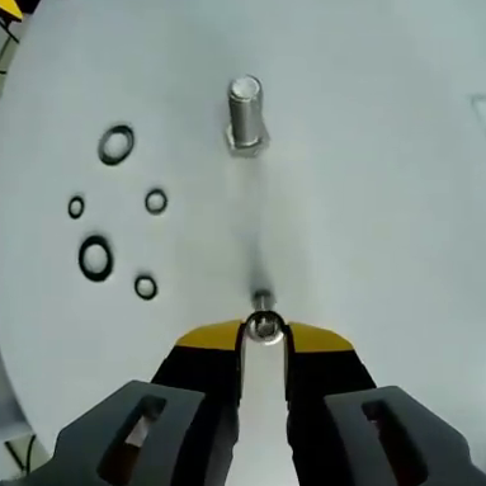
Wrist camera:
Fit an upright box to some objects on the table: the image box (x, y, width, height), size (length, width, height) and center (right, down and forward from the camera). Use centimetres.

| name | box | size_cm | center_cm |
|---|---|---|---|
| large silver bolt | [226, 75, 43, 82] | [3.0, 2.3, 6.6] | [0.2, -7.3, 15.3] |

